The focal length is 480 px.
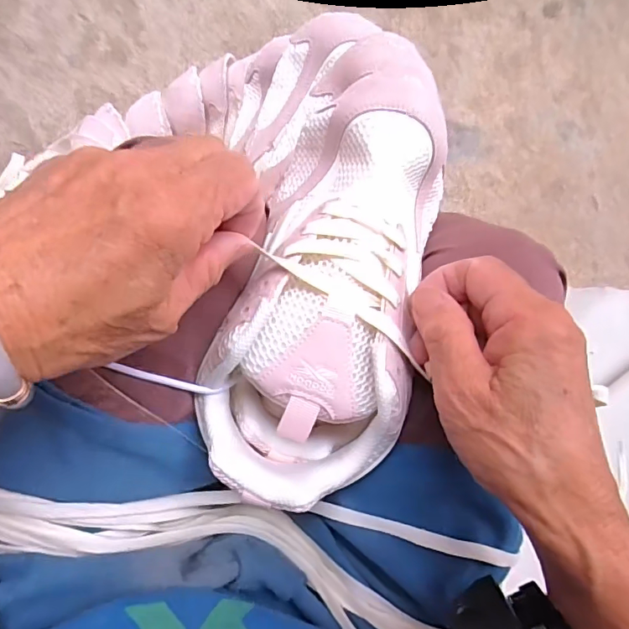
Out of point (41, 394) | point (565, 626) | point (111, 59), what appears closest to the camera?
point (565, 626)

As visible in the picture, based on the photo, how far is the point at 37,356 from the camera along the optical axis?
0.498 ft

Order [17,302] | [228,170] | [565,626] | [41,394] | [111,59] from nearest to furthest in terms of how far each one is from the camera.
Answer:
[17,302]
[228,170]
[565,626]
[41,394]
[111,59]

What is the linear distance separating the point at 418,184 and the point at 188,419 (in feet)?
0.58

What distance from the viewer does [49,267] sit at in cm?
14.9

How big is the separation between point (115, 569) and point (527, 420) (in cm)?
21.1

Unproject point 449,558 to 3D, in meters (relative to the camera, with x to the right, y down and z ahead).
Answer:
(0.074, 0.135, 0.266)

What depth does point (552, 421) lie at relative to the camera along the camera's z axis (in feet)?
0.59

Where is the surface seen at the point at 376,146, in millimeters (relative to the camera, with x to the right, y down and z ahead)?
(31, -83, 239)

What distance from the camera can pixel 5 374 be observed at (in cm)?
14.8

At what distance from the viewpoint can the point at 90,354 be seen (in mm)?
163

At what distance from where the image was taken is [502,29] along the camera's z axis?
0.79 m

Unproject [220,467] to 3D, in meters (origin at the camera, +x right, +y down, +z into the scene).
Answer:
(-0.045, 0.073, 0.232)

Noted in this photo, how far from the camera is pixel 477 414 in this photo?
0.19m

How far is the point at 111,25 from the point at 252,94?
1.608 feet

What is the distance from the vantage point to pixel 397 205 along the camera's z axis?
0.816ft

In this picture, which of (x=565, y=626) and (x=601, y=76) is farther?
(x=601, y=76)

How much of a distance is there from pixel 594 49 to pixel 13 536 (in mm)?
1014

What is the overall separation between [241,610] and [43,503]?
111mm

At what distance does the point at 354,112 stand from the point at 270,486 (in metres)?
0.19

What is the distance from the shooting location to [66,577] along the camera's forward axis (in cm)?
23.7

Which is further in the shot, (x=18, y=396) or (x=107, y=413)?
(x=107, y=413)
